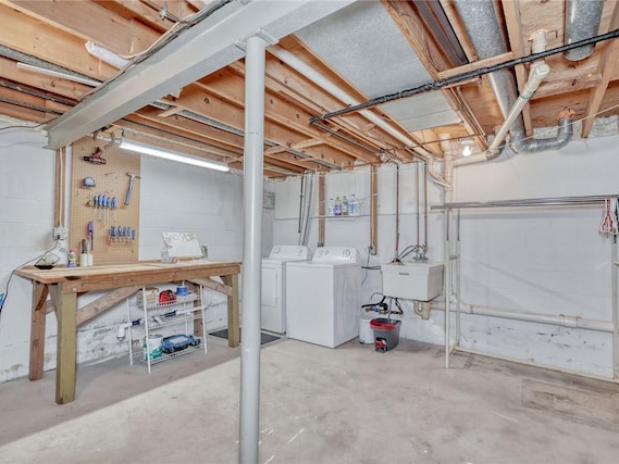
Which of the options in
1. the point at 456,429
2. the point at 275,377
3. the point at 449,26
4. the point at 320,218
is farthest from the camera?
the point at 320,218

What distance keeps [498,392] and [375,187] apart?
274cm

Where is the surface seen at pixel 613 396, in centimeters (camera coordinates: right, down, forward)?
(249, 135, 274)

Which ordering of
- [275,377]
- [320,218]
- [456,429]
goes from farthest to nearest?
[320,218] > [275,377] > [456,429]

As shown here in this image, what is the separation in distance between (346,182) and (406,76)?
268 centimetres

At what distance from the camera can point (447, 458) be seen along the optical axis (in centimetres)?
197

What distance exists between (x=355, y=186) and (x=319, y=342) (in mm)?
2200

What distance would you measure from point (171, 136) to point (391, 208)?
110 inches

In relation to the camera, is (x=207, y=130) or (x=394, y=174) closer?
(x=207, y=130)

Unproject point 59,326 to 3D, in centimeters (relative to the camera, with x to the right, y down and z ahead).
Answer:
(-186, 70, 249)

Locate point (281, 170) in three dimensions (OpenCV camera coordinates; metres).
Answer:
(-0.42, -0.93, 4.98)

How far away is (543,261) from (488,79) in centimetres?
219

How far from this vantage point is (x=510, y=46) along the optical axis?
1.84 meters

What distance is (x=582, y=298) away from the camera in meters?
3.22

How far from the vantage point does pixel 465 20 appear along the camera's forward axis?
63.2 inches

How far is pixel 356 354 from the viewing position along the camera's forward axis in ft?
12.1

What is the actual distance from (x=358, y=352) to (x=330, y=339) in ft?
1.17

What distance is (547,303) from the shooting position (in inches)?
133

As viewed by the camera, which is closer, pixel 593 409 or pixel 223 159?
pixel 593 409

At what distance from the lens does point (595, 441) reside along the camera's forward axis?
213cm

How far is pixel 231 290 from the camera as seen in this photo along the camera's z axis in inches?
155

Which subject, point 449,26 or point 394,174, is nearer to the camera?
point 449,26

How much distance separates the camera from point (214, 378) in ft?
9.92
